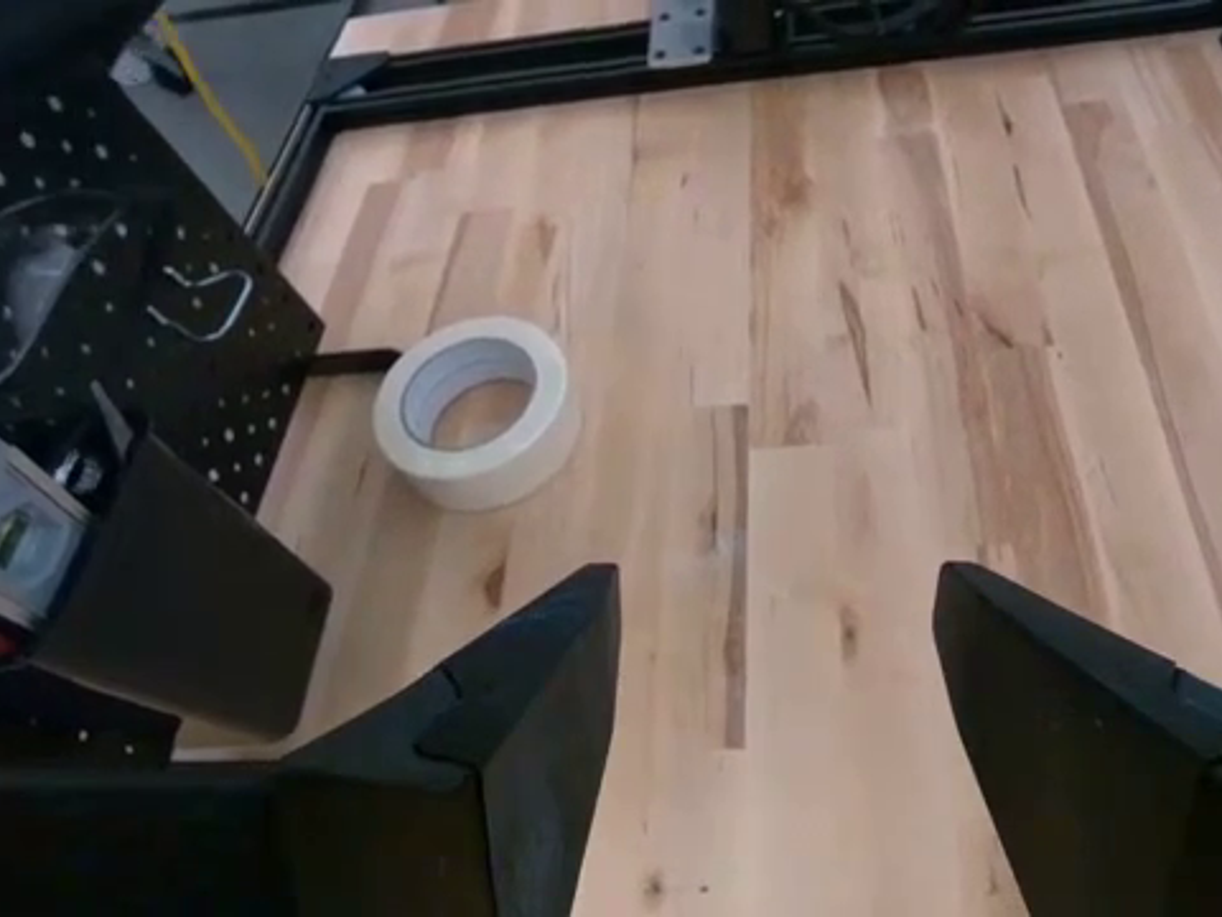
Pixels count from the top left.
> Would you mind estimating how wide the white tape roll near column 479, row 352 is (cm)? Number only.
11
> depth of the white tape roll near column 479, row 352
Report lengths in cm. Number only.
50
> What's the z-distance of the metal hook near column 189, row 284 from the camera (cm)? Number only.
43
